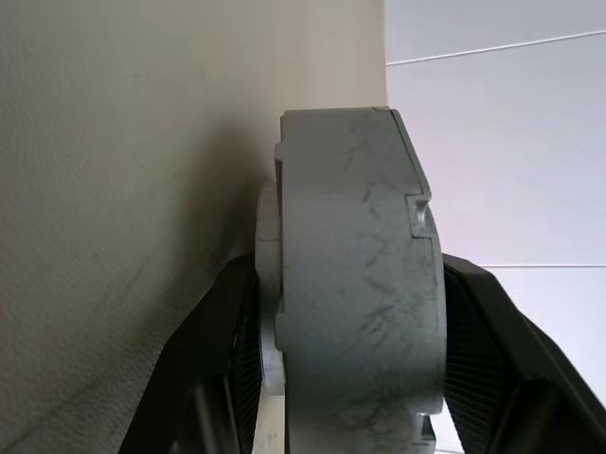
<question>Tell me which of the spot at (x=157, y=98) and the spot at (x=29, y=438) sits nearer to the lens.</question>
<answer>The spot at (x=29, y=438), it seems.</answer>
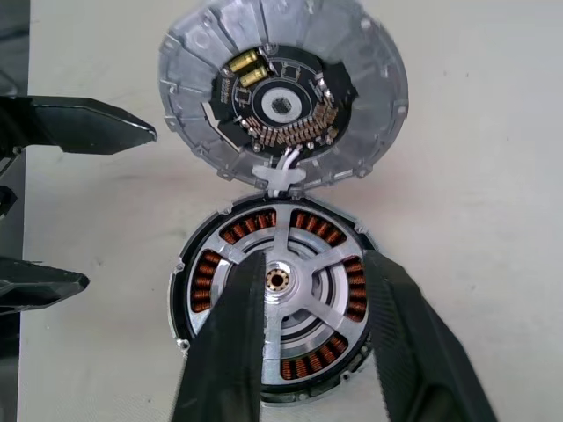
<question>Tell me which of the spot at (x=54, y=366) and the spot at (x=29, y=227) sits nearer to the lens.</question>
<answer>The spot at (x=54, y=366), it seems.</answer>
